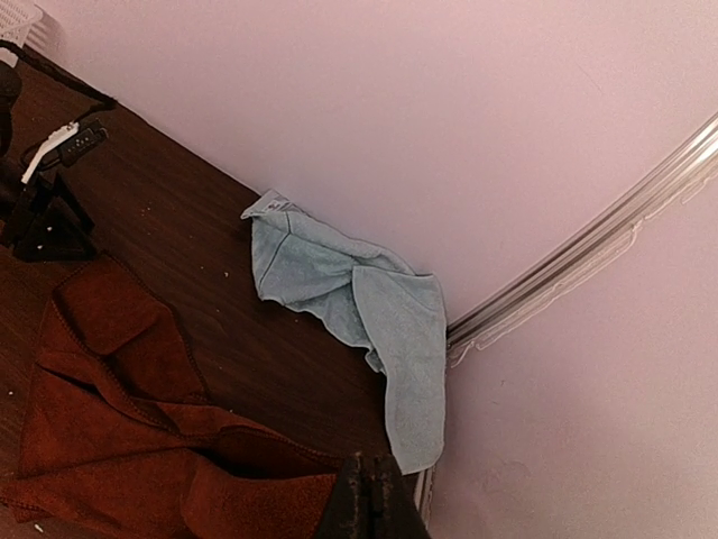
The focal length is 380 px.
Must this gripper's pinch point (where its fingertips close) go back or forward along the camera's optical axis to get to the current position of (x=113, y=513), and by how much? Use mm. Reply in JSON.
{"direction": "forward", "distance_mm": 132}

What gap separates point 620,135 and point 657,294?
202 millimetres

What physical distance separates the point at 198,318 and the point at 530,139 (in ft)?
1.48

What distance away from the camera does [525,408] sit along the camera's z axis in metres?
0.44

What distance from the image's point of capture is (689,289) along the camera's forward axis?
1.012ft

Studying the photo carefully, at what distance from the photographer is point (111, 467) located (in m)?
0.24

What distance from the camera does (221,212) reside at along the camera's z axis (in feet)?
1.65

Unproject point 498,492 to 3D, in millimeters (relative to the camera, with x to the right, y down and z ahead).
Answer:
(163, 274, 389)

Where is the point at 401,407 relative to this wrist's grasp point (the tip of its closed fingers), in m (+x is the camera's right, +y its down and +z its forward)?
(0.046, 0.127, 0.380)

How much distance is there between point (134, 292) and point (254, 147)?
0.873 ft

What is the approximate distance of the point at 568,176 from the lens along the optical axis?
44.2 centimetres

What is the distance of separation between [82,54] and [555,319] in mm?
852

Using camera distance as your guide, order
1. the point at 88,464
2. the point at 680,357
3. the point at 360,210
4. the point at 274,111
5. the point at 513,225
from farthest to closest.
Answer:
the point at 360,210
the point at 513,225
the point at 274,111
the point at 680,357
the point at 88,464

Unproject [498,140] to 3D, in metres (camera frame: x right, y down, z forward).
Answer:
(0.167, -0.157, 0.438)

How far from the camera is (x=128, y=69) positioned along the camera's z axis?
0.45 meters

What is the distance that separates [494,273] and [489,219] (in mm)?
100

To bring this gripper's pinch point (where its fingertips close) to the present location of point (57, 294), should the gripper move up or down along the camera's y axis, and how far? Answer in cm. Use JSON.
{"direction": "up", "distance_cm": 2.6}

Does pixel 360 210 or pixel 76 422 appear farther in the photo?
pixel 360 210

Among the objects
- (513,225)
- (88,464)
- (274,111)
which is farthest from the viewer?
(513,225)

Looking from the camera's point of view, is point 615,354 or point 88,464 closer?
point 88,464

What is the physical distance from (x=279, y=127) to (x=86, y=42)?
38.3cm

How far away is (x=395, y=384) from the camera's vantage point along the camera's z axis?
0.48 metres

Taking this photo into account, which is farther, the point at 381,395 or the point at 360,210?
the point at 360,210

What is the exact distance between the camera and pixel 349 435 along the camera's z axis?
423 millimetres

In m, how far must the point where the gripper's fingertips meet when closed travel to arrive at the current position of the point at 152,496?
0.28

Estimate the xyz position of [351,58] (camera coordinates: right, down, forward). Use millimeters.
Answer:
(-15, -250, 411)

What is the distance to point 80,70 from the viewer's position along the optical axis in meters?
0.46
